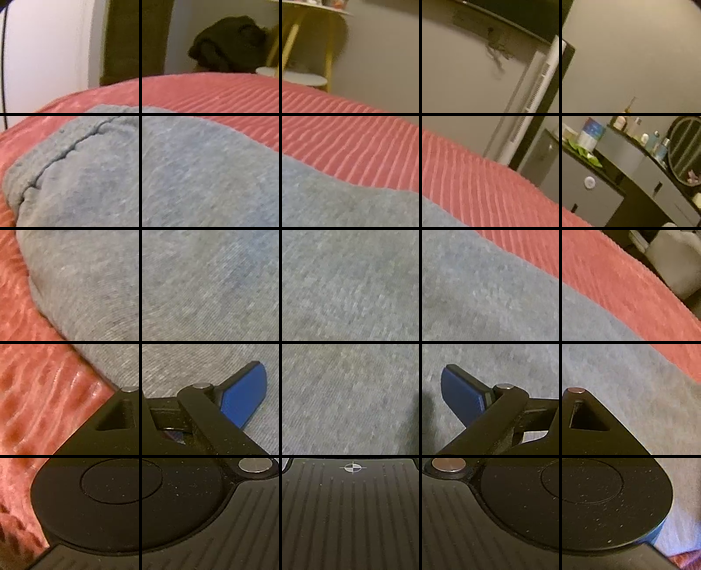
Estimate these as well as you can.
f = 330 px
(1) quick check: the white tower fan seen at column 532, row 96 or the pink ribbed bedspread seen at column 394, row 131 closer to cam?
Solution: The pink ribbed bedspread
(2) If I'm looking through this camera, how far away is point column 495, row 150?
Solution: 1517 millimetres
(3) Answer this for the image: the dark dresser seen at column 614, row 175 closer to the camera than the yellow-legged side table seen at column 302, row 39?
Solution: Yes
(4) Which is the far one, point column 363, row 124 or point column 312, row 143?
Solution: Point column 363, row 124
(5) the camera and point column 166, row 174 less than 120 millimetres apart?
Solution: No
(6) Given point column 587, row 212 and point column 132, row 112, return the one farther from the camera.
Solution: Point column 587, row 212
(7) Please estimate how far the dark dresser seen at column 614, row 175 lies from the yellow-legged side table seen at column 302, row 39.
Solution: 1696 millimetres
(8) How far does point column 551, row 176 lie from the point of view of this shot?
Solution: 1160 millimetres
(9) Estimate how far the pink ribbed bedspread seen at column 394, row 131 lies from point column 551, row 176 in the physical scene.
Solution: 1040 millimetres
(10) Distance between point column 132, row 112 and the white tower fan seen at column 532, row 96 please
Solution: 1533 millimetres
